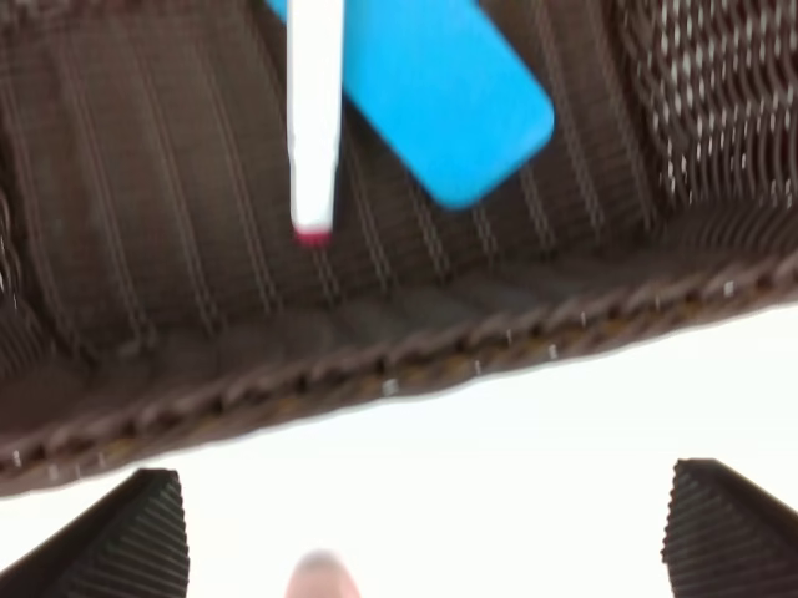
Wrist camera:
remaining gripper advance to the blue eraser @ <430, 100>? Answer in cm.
roughly 15.3 cm
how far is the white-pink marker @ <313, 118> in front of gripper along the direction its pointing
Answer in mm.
roughly 143 mm
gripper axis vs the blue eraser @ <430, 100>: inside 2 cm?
no
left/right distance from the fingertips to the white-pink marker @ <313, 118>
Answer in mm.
32 mm left
